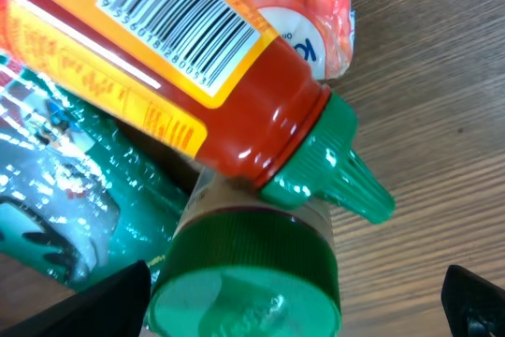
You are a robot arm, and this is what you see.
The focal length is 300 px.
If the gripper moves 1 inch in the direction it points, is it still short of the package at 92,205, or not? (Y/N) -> Y
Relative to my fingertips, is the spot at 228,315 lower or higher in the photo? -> lower
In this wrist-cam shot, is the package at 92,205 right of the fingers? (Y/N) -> N
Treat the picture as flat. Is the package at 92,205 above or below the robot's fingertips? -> above
